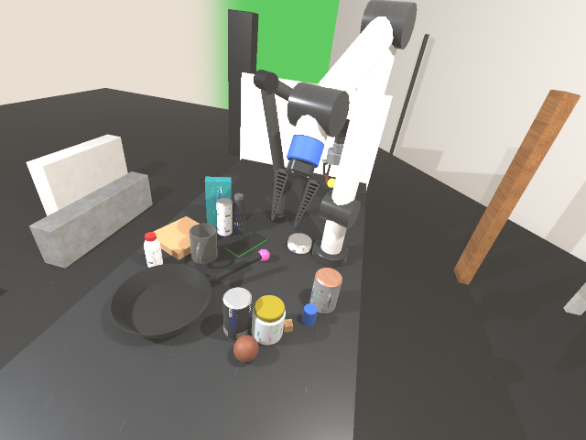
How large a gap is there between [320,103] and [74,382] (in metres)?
0.749

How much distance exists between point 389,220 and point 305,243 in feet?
5.769

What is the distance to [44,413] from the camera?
54.8 centimetres

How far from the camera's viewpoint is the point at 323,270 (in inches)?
31.74

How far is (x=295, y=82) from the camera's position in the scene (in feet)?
4.729

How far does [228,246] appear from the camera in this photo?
101.0cm

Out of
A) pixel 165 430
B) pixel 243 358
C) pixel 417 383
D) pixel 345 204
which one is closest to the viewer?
pixel 165 430

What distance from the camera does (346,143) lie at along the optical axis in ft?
2.714

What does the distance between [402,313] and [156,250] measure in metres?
1.401

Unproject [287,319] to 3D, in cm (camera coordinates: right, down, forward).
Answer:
(-1.3, 25.7, 76.3)

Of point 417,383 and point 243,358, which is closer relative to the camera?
point 243,358

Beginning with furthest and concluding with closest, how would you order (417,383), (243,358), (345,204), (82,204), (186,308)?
(82,204)
(417,383)
(345,204)
(186,308)
(243,358)

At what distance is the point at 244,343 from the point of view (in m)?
0.655

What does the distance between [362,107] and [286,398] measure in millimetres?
709

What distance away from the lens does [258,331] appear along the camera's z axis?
69.4 cm

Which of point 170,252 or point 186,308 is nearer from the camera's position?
point 186,308

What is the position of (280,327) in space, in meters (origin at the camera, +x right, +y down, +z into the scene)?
(-0.029, 0.256, 0.701)

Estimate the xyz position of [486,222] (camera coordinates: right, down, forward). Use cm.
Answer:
(117.6, 1.4, 178.9)

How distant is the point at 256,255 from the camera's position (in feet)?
2.907

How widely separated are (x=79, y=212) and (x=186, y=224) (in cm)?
109.7

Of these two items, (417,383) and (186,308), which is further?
(417,383)

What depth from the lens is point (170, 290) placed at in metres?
0.825

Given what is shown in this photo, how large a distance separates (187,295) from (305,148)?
20.59 inches
